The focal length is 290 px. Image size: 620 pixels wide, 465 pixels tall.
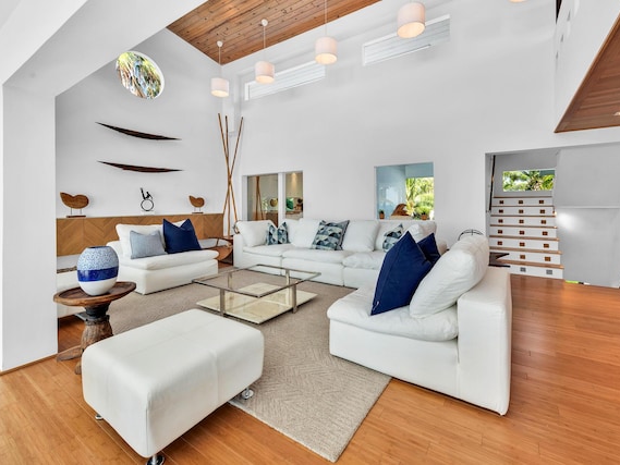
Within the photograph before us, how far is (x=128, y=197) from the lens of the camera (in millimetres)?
5234

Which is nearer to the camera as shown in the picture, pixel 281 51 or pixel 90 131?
pixel 90 131

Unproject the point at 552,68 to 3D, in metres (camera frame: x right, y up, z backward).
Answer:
(3.13, 2.12, -3.69)

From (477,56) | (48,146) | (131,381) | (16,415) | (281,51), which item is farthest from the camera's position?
(281,51)

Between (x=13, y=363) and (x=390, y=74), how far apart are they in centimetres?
568

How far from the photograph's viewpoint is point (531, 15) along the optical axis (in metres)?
3.81

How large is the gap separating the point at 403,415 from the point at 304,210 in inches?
185

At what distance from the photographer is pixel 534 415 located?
1.53 metres

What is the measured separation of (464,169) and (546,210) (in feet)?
6.64

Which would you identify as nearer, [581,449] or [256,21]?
[581,449]

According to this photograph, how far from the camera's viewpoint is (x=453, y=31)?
4309 millimetres

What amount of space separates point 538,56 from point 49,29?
5099 mm

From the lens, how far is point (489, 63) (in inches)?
161

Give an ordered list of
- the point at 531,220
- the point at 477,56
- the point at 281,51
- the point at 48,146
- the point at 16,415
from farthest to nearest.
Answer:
the point at 281,51, the point at 531,220, the point at 477,56, the point at 48,146, the point at 16,415

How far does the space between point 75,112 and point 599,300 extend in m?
7.51

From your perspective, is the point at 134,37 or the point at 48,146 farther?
the point at 48,146

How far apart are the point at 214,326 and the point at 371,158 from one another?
420cm

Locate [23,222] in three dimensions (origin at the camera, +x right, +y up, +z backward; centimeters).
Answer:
(-201, 7, -205)

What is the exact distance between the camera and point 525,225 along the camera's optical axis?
4950 mm

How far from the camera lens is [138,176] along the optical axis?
17.7ft

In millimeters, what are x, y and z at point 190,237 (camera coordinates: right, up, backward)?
(-1771, -81, -4286)

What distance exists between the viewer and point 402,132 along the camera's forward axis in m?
4.80

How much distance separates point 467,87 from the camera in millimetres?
4264
